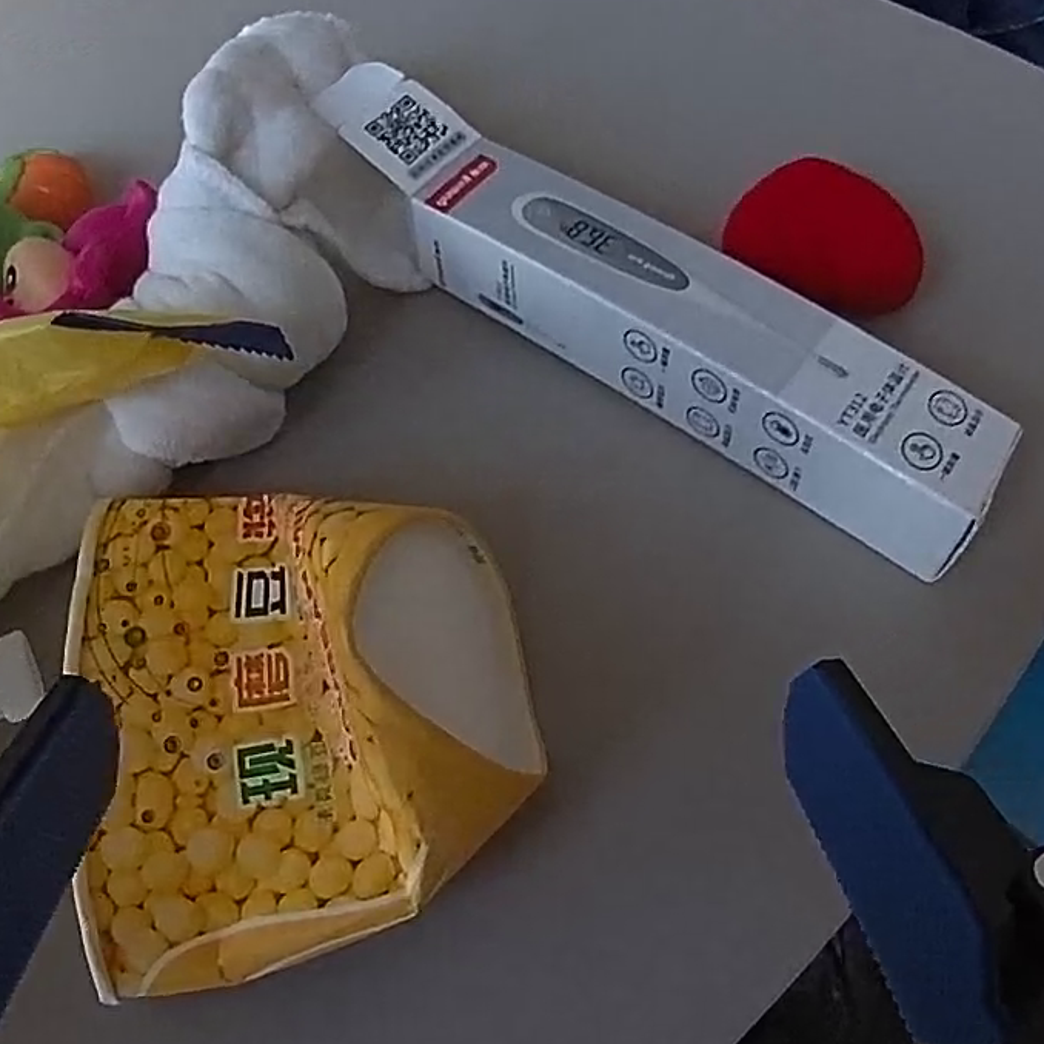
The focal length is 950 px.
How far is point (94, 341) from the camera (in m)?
0.17
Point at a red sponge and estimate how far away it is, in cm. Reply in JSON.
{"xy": [826, 236], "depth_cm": 20.2}
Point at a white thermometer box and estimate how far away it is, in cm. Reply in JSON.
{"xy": [692, 351], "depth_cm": 17.9}
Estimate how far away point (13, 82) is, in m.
0.36
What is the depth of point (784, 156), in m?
0.25
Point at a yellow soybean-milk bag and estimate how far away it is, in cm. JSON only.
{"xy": [264, 769], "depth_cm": 15.5}
